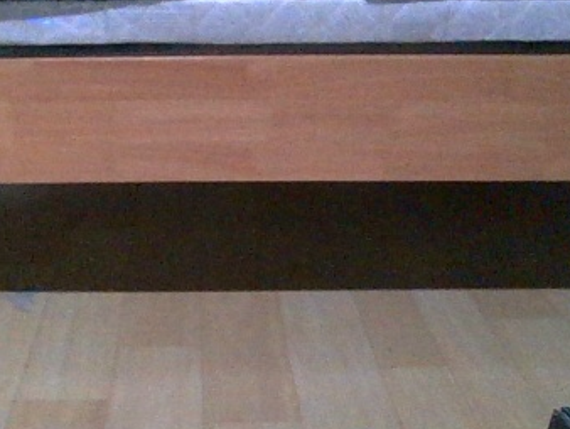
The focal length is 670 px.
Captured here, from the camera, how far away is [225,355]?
38.07 inches

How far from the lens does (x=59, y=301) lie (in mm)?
1063

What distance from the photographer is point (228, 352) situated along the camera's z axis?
0.975m

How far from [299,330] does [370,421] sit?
208 millimetres

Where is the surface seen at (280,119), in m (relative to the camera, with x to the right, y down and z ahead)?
(-0.007, -0.122, 0.890)

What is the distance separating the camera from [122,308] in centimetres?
105.7

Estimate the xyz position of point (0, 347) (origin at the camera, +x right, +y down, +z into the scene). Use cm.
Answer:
(-42.2, 19.5, 94.6)

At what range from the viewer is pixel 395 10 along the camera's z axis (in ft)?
2.951

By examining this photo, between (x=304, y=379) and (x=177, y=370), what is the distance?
0.179m

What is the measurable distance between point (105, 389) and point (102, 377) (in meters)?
0.025

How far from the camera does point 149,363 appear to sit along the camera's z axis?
94.2 cm

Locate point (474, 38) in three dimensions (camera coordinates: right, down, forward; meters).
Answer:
(0.242, -0.225, 0.922)

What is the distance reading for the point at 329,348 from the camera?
0.995m

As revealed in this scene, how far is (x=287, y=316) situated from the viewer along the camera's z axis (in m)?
1.062

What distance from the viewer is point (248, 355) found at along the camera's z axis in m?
0.971

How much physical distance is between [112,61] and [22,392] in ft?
1.496
